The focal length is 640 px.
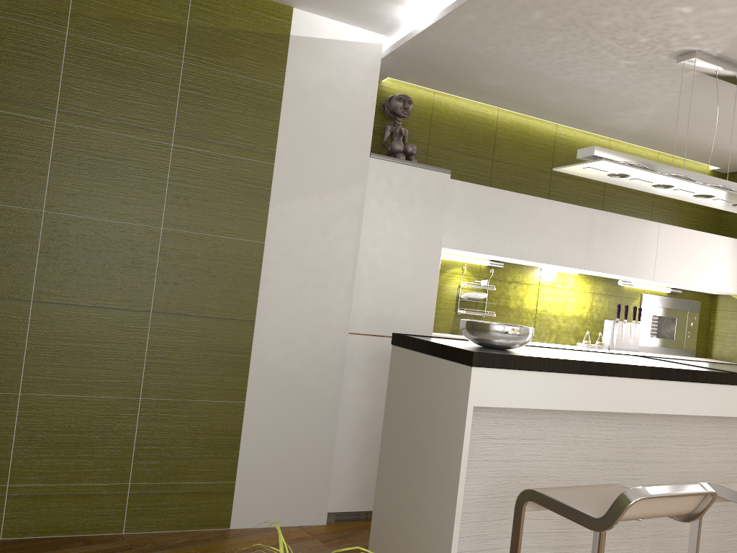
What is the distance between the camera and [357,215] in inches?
140

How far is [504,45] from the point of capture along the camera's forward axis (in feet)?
10.9

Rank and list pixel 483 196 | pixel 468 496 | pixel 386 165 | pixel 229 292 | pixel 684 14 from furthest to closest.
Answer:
pixel 483 196 → pixel 386 165 → pixel 229 292 → pixel 684 14 → pixel 468 496

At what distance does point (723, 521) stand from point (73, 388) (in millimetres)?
3223

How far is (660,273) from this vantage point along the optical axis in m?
4.70

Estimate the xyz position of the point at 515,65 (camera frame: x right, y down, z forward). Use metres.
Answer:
(0.83, -1.19, 3.59)

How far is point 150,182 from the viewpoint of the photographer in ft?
10.2

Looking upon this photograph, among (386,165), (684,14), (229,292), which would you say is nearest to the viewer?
(684,14)

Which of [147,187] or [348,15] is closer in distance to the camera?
[147,187]

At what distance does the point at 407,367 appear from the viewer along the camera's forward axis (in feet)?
8.98

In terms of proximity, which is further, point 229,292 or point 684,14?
point 229,292

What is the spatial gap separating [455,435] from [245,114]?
195cm

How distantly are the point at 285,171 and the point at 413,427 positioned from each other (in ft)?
5.03

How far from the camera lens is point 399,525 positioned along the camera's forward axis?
264 centimetres

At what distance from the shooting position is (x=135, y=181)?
3.08 m

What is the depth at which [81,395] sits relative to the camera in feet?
9.86

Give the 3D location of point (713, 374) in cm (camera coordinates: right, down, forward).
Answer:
(152, 43, 280)

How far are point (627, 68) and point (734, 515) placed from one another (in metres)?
2.37

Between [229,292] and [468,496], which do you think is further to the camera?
[229,292]

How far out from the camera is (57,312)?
295 centimetres

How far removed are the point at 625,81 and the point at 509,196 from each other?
0.95 metres

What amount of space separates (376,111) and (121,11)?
163cm

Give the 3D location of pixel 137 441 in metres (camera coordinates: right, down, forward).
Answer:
(-1.13, 0.80, 3.11)
